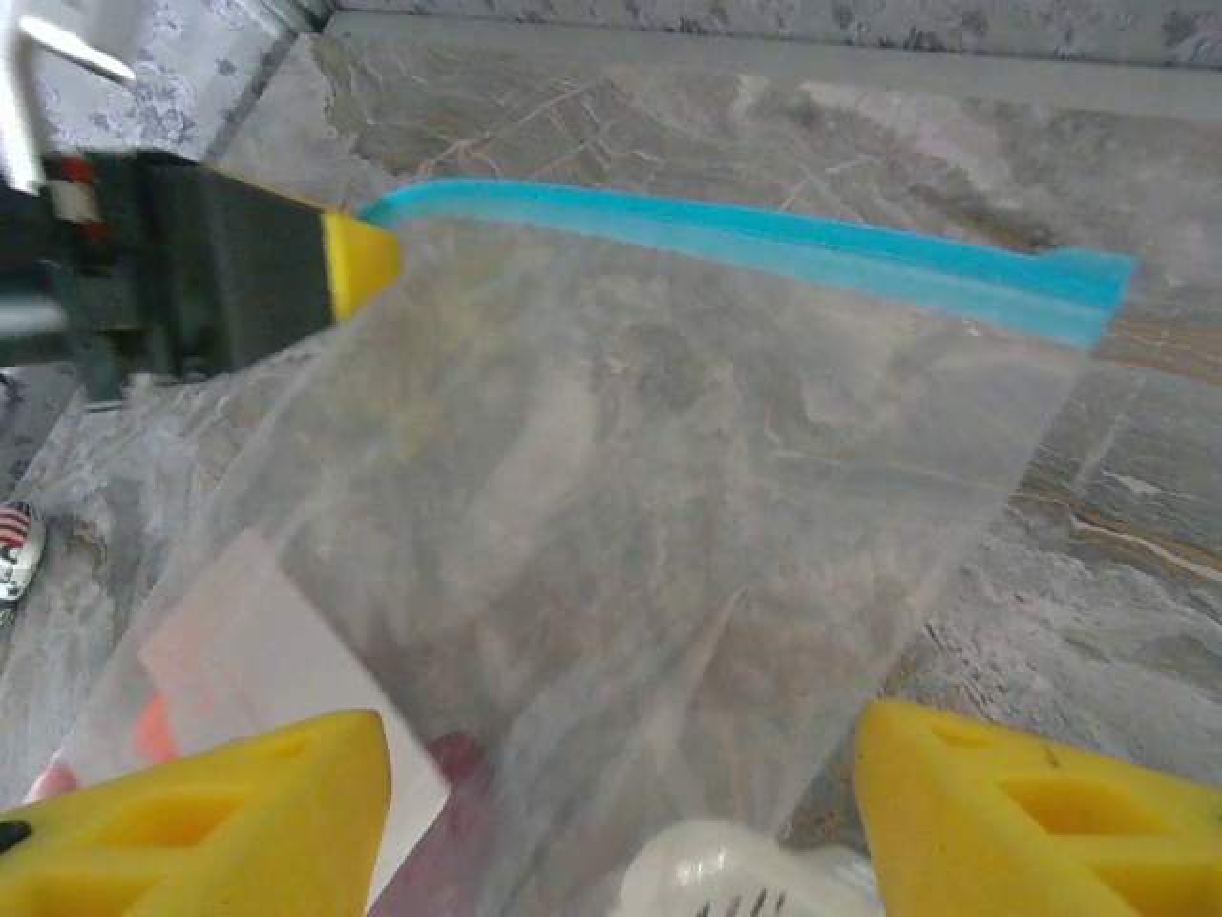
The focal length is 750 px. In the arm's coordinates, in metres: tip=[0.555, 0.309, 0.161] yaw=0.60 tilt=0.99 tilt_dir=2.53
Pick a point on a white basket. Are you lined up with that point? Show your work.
White basket: pixel (701, 868)
Going straight down, the gripper lands at: (856, 782)
Gap right in the image ~ -0.014 m
Gap up in the image ~ -0.016 m
Image right, in the arm's axes = (cos(yaw), sin(yaw)) = (cos(0.60), sin(0.60)) = (0.825, 0.565)
Image up, in the arm's axes = (-sin(yaw), cos(yaw)) = (-0.565, 0.825)
Move = gap right * image right + gap up * image up = -0.014 * (0.825, 0.565) + (-0.016) * (-0.565, 0.825) = (-0.003, -0.021) m
New position = tip + move = (0.555, 0.309) + (-0.003, -0.021) = (0.552, 0.288) m
Distance to move = sqrt((-0.003)**2 + (-0.021)**2) = 0.021 m
Lined up (within 0.02 m)? 0.021 >= 0.02, so no
